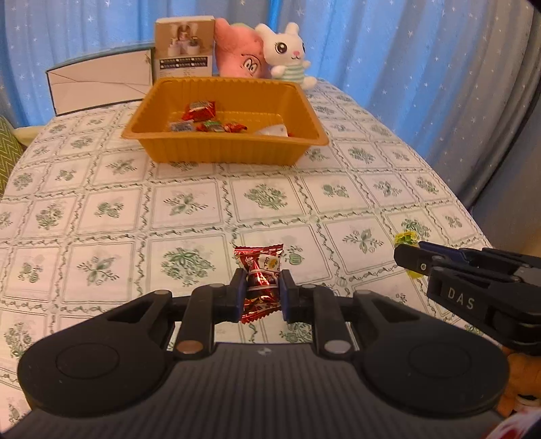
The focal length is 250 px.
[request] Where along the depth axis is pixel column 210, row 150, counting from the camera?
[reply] roughly 32.5 centimetres
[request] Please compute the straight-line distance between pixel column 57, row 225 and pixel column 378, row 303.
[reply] roughly 34.6 centimetres
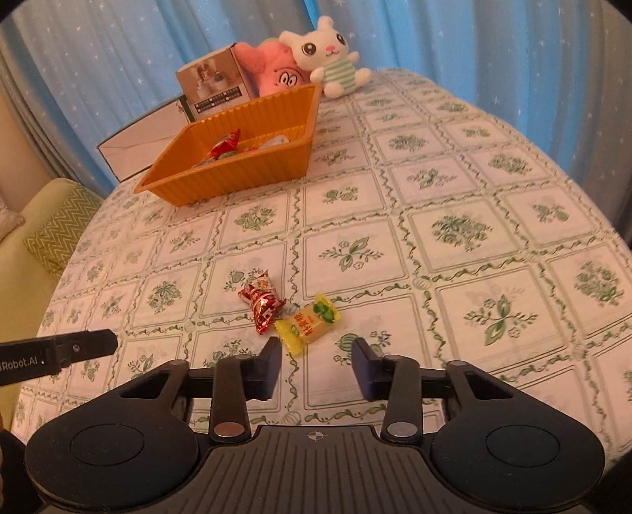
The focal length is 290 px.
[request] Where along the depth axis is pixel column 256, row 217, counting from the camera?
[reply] roughly 32.9 centimetres
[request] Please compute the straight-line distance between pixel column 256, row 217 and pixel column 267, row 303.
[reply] roughly 13.8 centimetres
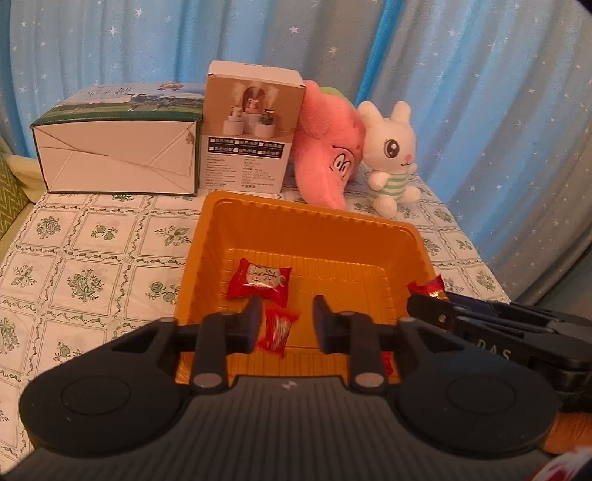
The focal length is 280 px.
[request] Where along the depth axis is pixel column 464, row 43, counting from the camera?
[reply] roughly 45.1 centimetres
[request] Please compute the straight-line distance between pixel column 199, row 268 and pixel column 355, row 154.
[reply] roughly 31.7 centimetres
